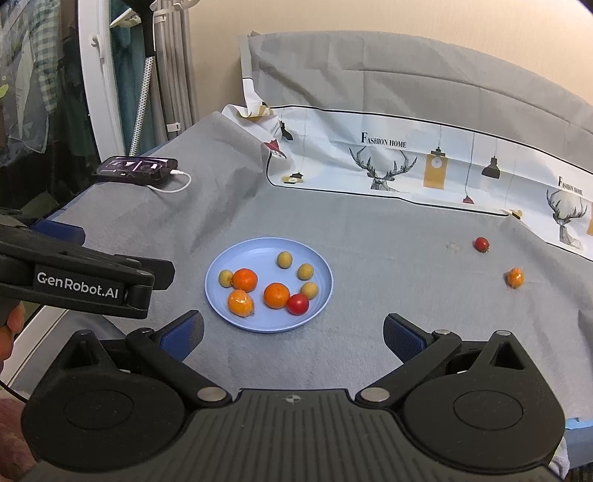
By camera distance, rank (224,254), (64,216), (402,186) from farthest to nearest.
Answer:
(402,186) → (224,254) → (64,216)

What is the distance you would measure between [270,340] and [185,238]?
22.1 cm

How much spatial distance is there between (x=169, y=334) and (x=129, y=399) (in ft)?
0.159

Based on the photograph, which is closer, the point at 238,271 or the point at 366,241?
the point at 238,271

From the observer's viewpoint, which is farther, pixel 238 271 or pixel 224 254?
pixel 224 254

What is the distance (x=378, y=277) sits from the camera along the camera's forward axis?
462mm

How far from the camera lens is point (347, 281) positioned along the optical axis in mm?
457

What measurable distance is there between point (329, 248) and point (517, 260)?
0.437m

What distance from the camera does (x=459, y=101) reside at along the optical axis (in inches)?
21.83

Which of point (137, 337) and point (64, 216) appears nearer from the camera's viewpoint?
point (137, 337)

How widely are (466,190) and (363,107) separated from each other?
366 millimetres

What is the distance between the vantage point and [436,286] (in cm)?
44.1

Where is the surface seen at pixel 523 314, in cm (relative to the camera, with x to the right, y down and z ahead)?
(42.3, 12.1, 37.1)

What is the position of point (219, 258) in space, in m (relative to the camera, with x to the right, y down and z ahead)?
(-0.126, 0.016, 0.454)

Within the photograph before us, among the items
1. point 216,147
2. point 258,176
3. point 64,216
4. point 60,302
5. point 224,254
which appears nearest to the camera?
point 60,302

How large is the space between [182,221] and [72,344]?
39.7 cm

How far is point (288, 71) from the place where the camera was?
67.0 cm

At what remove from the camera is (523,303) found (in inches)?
15.40

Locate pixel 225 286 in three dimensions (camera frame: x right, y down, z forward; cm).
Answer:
(-10.9, 5.9, 42.5)

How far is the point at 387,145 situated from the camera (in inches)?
27.02

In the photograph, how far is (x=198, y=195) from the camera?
0.470 meters

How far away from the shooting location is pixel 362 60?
603mm

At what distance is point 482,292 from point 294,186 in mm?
511
